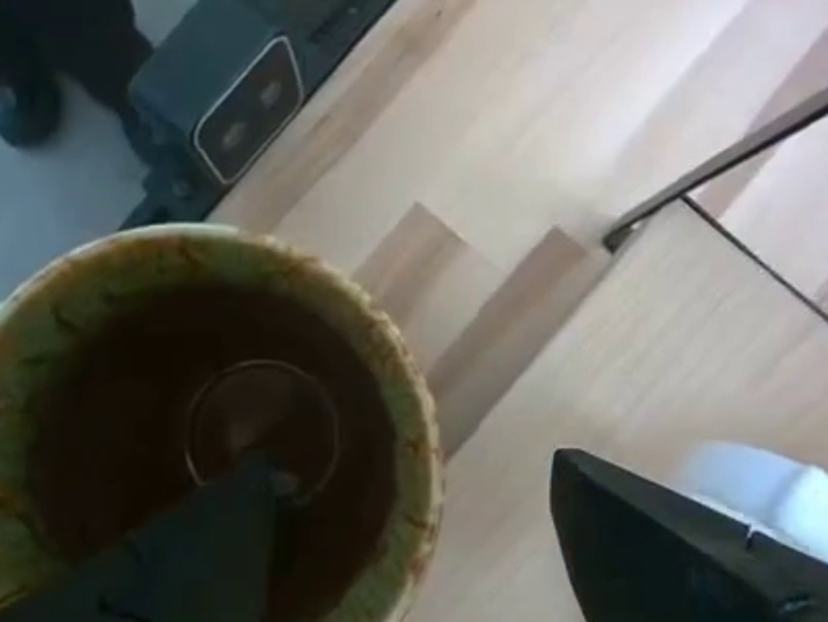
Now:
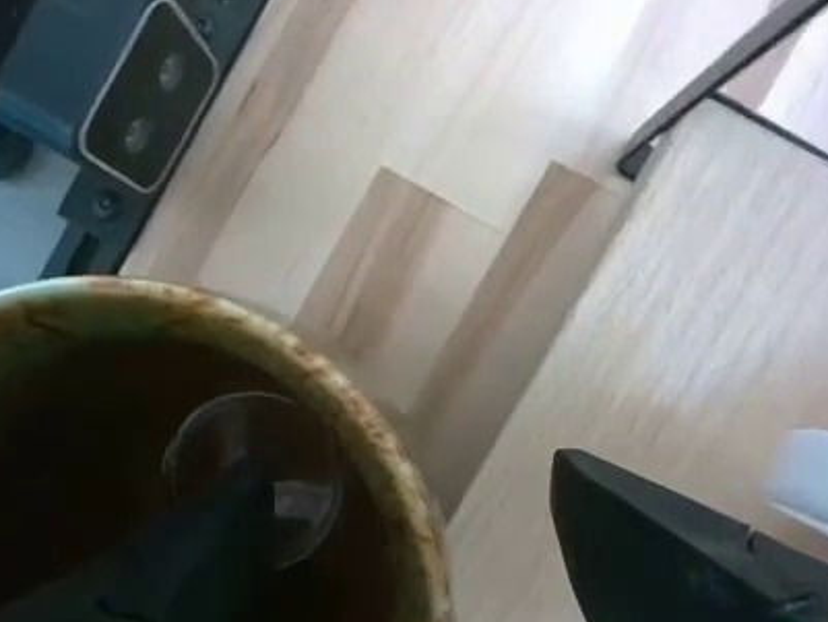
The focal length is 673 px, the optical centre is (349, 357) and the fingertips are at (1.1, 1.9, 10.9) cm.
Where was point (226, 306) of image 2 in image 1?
[325, 266]
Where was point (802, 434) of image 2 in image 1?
[713, 445]
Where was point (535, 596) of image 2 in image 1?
[482, 556]
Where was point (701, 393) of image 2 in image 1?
[639, 419]
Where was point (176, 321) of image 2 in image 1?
[283, 271]
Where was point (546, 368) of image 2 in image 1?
[523, 381]
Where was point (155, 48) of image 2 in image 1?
[264, 73]
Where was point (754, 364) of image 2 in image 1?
[682, 405]
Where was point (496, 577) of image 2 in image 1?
[456, 536]
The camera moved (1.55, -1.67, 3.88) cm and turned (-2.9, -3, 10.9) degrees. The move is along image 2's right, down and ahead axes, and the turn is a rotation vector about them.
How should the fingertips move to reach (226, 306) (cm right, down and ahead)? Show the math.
In image 1: (325, 266)
Lens distortion: small
Corrected for the turn = (325, 266) rotated by (2.9, 3, -10.9) degrees = (340, 234)
Parallax in x = 340 − 226 = 114 px
Pixels from centre = 340 − 349 = -9 px
Depth = (focal length × move right − pixels from centre × move ahead) ÷ parallax = (673 × 1.55 − (-9) × 3.88) ÷ 114 = (1043.15 − (-34.92)) ÷ 114 = 1078.07 ÷ 114 = 9.5 cm
Right of the camera = (x − centre x) × depth ÷ focal length = (226 − 349) × 9.5 ÷ 673 = -1.7 cm
Down from the camera = (y − centre y) × depth ÷ focal length = (306 − 357) × 9.5 ÷ 673 = -0.7 cm
From the fingertips = (right, down, depth) − fingertips = (-1.7, -0.7, 9.5) − (1.1, 1.9, 10.9) = (-2.8, -2.6, -1.4) cm
Between the fingers? no
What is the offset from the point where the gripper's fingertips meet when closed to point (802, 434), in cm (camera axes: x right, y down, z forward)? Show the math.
In image 1: (713, 445)
Lens distortion: small
Corrected for the turn = (713, 445) rotated by (2.9, 3, -10.9) degrees = (766, 337)
Parallax in y = 337 − 434 = -97 px
Pixels from centre = 337 − 357 = -20 px
Depth = (focal length × move down − pixels from centre × move ahead) ÷ parallax = (673 × (-1.67) − (-20) × 3.88) ÷ (-97) = (-1123.91 − (-77.6)) ÷ (-97) = -1046.31 ÷ (-97) = 10.8 cm
Right of the camera = (x − centre x) × depth ÷ focal length = (802 − 349) × 10.8 ÷ 673 = 7.3 cm
Down from the camera = (y − centre y) × depth ÷ focal length = (434 − 357) × 10.8 ÷ 673 = 1.2 cm
From the fingertips = (right, down, depth) − fingertips = (7.3, 1.2, 10.8) − (1.1, 1.9, 10.9) = (6.2, -0.7, -0.1) cm
Between the fingers? no
